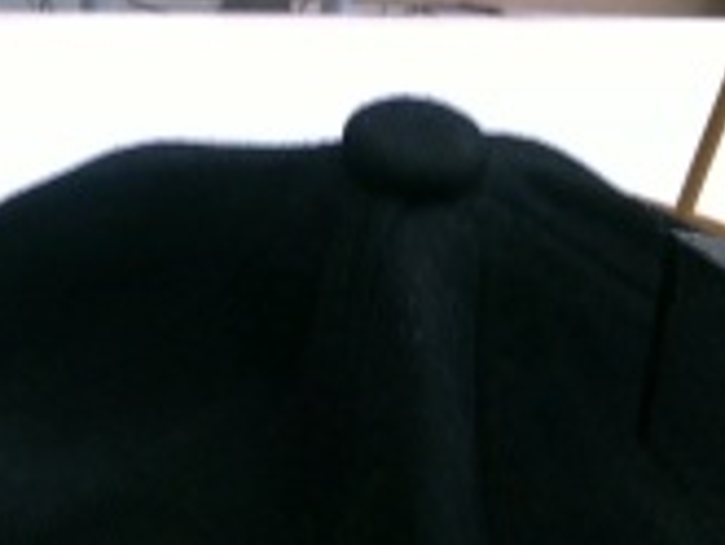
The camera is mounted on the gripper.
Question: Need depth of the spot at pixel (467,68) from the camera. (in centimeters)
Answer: 49.3cm.

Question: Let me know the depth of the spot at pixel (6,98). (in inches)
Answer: 14.5in.

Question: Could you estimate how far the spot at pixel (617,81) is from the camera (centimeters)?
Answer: 51.1cm.

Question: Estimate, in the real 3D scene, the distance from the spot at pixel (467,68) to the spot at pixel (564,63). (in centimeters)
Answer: 5.9cm.

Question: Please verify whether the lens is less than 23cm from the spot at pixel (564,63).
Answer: No.

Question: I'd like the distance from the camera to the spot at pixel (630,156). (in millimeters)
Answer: 424mm.

